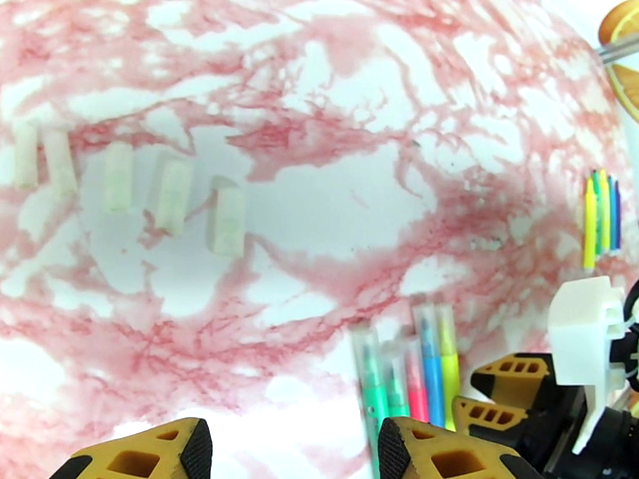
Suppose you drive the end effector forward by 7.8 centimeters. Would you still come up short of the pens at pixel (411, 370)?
yes

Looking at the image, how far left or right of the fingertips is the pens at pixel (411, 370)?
7.6 centimeters to the right

